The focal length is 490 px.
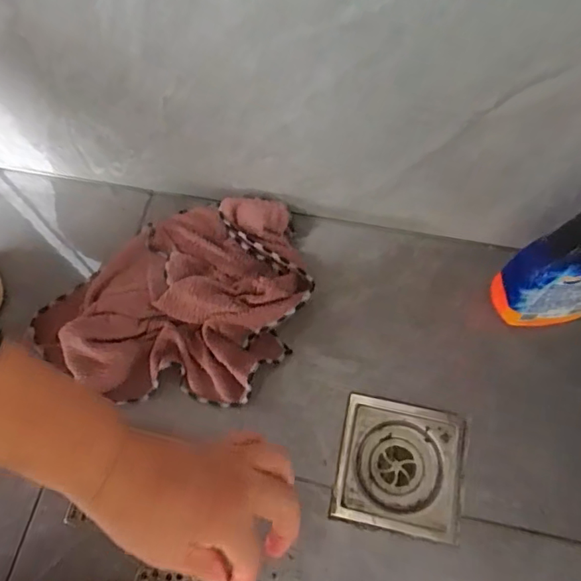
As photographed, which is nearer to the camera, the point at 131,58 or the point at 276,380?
the point at 131,58

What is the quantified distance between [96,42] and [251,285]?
215mm

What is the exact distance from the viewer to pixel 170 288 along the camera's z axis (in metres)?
0.434

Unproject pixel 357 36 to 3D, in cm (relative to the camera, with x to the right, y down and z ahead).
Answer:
(4.0, -15.4, 29.7)

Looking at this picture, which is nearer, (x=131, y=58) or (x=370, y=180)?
(x=131, y=58)

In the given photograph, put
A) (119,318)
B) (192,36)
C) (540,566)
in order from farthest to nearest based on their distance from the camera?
(119,318) → (540,566) → (192,36)

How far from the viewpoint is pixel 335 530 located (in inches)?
15.03

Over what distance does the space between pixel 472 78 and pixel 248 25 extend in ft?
0.469

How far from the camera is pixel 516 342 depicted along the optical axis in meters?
0.438

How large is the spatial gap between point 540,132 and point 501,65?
6.8 cm

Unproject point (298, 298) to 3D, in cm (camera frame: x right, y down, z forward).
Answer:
(0.6, 0.7, 41.9)

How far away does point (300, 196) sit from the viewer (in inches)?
18.26

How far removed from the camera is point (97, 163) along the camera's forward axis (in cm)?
48.4

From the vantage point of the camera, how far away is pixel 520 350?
436mm

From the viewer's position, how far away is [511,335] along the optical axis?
440 mm

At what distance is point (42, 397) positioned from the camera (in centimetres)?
24.7

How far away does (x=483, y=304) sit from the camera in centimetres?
44.8

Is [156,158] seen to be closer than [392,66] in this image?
No

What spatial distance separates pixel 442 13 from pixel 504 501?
0.350 metres

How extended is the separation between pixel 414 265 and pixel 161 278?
234mm

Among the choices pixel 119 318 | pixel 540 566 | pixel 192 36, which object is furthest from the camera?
pixel 119 318

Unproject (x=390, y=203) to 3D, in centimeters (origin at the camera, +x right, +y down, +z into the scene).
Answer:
(9.0, -7.8, 44.4)

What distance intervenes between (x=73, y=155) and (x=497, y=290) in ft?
1.364
